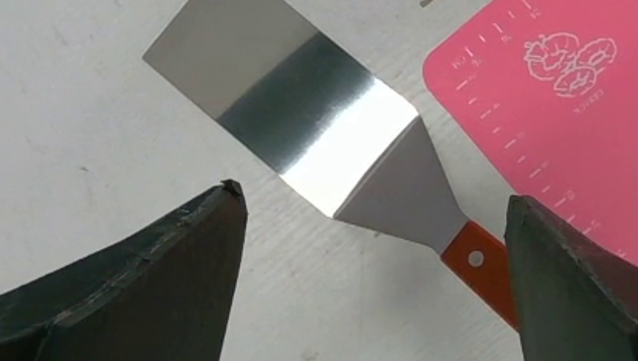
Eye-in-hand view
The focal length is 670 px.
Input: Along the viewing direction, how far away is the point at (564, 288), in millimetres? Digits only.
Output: 95
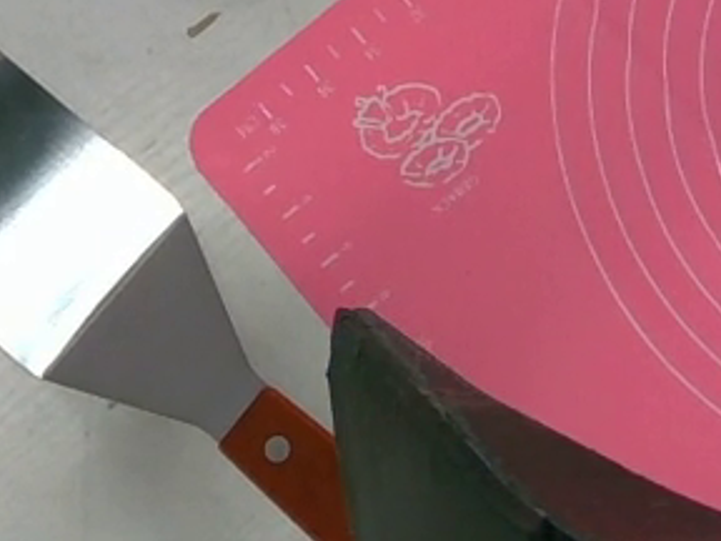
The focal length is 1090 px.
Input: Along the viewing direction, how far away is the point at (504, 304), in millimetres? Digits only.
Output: 356
